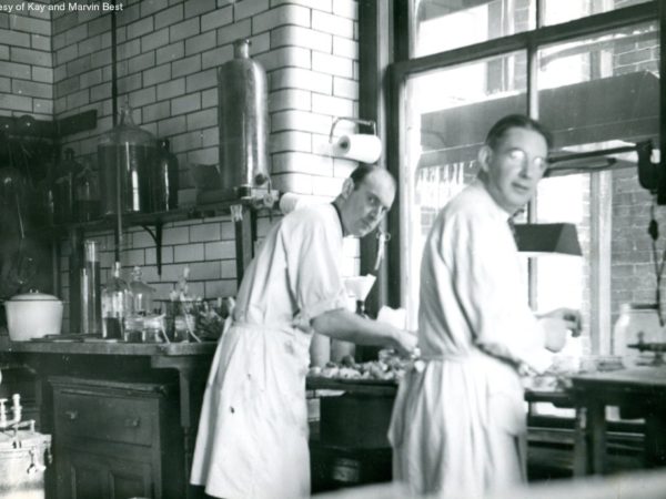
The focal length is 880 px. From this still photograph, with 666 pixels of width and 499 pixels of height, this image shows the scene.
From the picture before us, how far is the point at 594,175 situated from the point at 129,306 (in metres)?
2.13

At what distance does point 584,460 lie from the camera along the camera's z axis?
7.33 feet

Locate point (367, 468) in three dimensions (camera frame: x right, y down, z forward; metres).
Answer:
(0.12, 0.76, 3.08)

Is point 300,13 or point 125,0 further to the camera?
point 125,0

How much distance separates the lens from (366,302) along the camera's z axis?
162 inches

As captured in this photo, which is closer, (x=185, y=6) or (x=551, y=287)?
(x=551, y=287)

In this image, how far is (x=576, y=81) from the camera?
137 inches

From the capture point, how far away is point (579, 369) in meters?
2.94

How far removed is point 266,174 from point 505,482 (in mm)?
1928

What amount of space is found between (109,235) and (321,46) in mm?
1785

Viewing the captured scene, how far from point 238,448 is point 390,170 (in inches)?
64.3

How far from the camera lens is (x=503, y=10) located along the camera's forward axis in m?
3.75

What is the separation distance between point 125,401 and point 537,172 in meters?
2.05

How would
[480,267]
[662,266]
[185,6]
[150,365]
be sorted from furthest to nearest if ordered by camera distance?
[185,6], [150,365], [662,266], [480,267]

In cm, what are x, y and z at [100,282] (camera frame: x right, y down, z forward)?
(-130, 18, 493)

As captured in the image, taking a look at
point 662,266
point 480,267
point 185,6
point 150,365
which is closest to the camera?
point 480,267

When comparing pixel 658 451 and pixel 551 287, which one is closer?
pixel 658 451

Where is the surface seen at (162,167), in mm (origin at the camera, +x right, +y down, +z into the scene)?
(-856, -410, 4441)

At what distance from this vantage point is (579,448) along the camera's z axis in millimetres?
2227

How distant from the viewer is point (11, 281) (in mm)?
5051

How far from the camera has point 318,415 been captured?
395 cm

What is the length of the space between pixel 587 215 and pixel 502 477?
1414 millimetres

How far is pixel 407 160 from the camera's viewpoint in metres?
4.12
